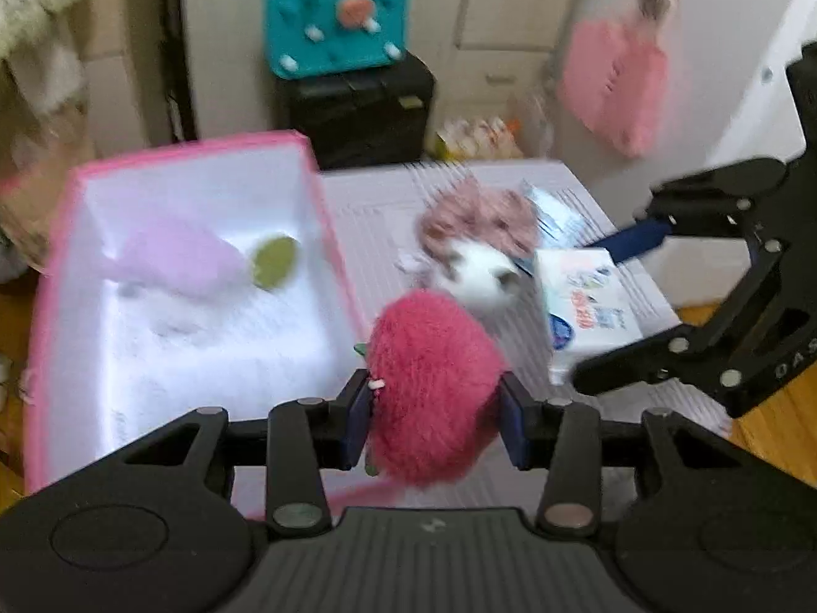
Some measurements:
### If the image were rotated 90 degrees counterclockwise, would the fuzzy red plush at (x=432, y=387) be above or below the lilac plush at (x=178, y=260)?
above

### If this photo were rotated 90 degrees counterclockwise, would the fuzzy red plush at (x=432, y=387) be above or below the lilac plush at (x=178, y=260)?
above

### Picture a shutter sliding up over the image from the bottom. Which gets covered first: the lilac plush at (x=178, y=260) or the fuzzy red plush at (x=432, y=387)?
the fuzzy red plush

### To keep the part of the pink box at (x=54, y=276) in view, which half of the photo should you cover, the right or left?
right

